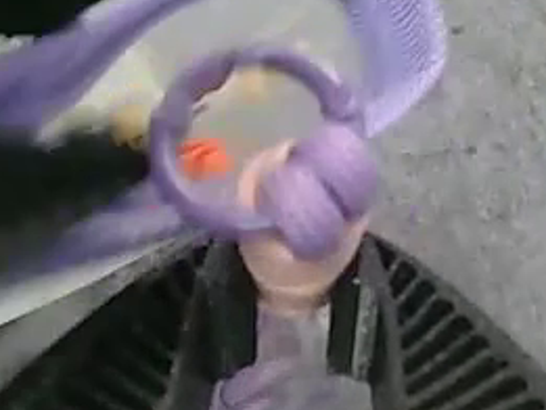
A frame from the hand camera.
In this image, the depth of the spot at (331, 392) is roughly 13in.
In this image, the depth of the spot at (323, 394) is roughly 13in.
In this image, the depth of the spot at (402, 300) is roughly 5in.
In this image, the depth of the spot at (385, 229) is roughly 14in.
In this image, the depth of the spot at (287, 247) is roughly 5in.
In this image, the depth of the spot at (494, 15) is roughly 15in.
